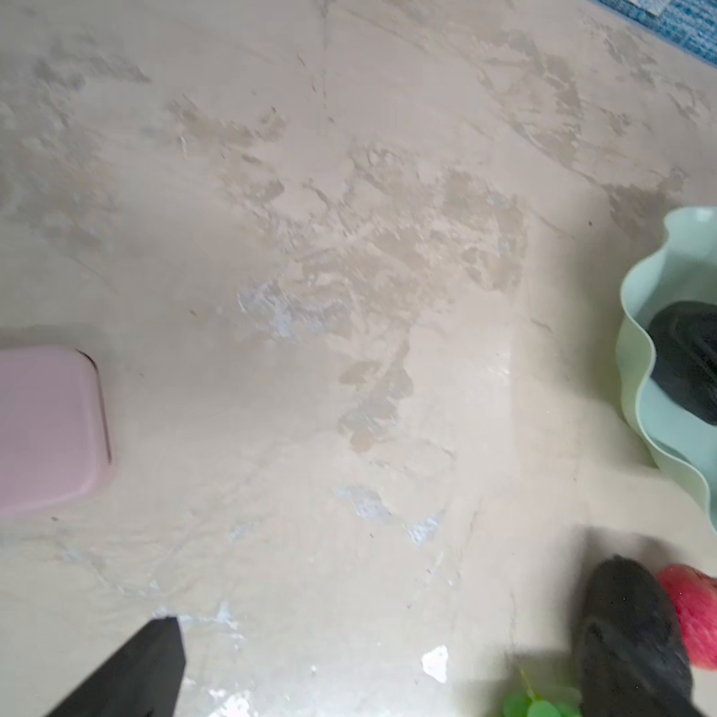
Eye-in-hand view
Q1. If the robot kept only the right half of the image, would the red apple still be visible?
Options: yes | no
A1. yes

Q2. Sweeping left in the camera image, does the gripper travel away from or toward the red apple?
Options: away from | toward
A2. away from

